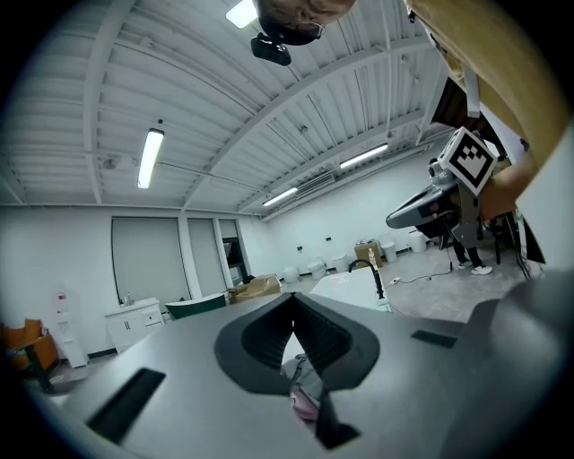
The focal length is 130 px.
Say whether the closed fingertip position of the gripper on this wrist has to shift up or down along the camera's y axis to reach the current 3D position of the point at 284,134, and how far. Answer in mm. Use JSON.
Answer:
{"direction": "up", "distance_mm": 1609}

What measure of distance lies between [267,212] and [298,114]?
3.886 m

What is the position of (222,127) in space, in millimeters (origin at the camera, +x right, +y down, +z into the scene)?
(-925, -1385, 1495)

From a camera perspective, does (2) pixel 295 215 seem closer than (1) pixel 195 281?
No

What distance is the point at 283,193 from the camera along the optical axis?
3.529m

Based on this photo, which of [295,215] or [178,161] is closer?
[178,161]

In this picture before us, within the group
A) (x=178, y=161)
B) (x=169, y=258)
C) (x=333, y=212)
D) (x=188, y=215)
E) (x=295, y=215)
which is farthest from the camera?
(x=295, y=215)

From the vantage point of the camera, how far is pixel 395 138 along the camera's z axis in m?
2.432

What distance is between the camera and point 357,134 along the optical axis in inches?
90.68

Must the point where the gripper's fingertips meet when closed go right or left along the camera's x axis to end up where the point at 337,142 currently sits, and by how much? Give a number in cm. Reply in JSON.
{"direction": "right", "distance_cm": 98.5}

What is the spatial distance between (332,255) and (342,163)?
2788mm

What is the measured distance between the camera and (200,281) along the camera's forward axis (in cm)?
284.1

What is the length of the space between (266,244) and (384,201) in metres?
4.215

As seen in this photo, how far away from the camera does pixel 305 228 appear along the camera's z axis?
184.58 inches

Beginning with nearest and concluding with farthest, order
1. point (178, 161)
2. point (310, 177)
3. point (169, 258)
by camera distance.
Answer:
point (178, 161), point (169, 258), point (310, 177)

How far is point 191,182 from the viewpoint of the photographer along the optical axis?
90.44 inches

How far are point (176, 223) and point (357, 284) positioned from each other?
3.882 m

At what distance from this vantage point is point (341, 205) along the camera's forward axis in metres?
4.077

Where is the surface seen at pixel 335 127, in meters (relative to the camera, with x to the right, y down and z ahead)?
(0.828, -1.830, 2.058)

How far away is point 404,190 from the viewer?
3.122 m

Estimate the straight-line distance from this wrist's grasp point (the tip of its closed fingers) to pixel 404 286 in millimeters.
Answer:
2391

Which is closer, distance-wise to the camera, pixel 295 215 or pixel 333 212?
pixel 333 212

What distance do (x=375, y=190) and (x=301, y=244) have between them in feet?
9.716

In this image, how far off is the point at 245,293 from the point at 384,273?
287.5cm

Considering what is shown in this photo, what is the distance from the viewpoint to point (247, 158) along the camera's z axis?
2.274m

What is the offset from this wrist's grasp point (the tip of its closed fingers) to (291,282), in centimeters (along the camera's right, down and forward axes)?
(2.0, 176.5, 419.9)

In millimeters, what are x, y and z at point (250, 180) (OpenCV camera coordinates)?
(-929, -1123, 3017)
